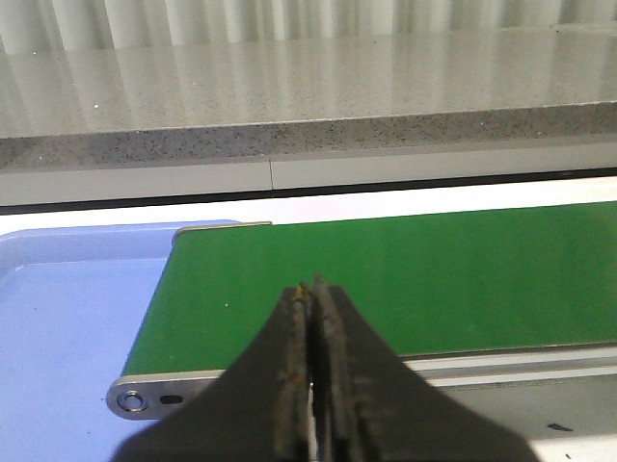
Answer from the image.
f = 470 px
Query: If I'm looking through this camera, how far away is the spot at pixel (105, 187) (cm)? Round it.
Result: roughly 55 centimetres
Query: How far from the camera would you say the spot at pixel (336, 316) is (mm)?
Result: roughly 98 millimetres
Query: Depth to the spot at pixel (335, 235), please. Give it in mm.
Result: roughly 359 millimetres
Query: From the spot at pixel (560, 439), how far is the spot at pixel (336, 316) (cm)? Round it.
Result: roughly 25 centimetres
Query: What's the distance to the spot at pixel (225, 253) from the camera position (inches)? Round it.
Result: roughly 14 inches
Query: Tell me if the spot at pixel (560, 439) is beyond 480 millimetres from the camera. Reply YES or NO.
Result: NO
